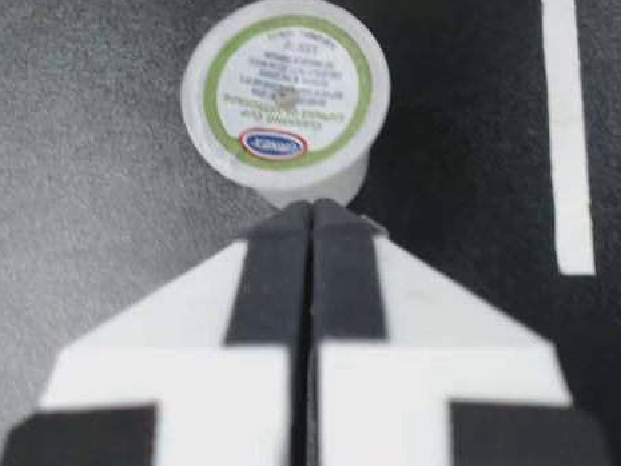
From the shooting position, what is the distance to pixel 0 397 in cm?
22.6

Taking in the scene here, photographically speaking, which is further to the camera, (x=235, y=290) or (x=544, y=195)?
(x=544, y=195)

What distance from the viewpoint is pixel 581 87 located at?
23.2cm

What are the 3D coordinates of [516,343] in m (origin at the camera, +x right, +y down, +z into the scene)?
(0.018, 0.009, 0.073)

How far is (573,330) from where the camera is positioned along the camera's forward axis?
0.693 ft

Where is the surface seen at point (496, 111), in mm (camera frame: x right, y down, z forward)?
(51, -33, 233)

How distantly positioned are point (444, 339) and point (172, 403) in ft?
0.078

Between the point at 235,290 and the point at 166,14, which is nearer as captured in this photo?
the point at 235,290

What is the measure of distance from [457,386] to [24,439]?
0.110 ft

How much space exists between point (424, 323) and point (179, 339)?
2.2 cm

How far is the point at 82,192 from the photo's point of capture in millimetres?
242

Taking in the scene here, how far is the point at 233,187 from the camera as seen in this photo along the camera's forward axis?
9.31 inches

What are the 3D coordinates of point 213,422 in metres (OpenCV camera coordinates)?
(-0.007, 0.014, 0.065)

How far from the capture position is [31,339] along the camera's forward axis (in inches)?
9.05

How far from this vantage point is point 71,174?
244mm

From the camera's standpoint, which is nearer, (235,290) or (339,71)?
(235,290)

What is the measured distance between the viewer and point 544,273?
0.217m

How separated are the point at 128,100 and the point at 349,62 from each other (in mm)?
79

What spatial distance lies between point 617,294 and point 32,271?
0.156 metres

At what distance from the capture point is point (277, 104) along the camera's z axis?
0.202 m
